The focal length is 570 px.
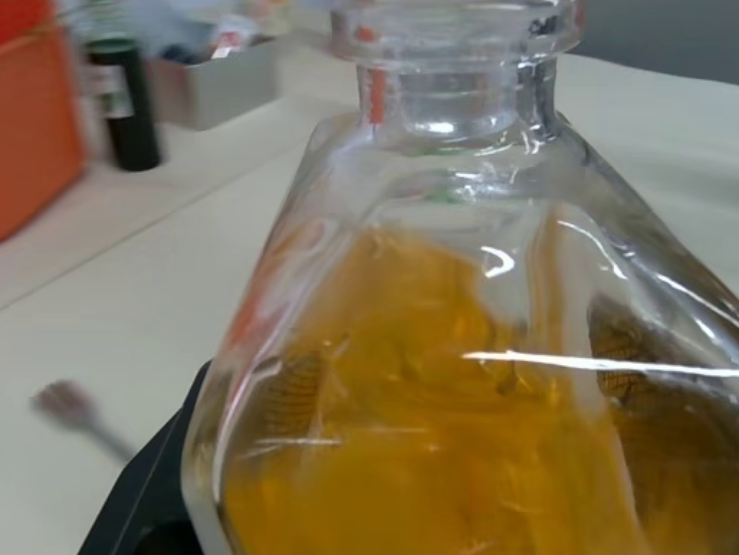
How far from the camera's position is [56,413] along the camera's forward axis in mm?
238

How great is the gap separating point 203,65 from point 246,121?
2.31 inches

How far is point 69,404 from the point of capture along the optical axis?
242 millimetres

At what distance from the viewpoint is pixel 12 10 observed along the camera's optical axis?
0.315 meters

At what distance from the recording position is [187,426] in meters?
0.075

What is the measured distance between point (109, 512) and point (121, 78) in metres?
0.373

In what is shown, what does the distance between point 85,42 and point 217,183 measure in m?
0.118

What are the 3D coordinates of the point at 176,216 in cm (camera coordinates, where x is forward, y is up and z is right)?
(37.2, 3.9, -12.4)

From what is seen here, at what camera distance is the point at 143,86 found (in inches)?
15.40

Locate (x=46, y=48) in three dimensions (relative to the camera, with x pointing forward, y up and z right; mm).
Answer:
(346, 137, -193)

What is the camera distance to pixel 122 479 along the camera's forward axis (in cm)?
7.0

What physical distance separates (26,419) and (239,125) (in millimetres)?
313

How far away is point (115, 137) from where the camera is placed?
0.398m

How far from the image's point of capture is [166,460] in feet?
0.232

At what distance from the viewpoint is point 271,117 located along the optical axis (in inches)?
19.83

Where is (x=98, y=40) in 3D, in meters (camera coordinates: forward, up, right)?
(0.368, 0.151, -0.173)

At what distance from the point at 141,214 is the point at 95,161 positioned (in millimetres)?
93

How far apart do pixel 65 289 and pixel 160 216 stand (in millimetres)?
81
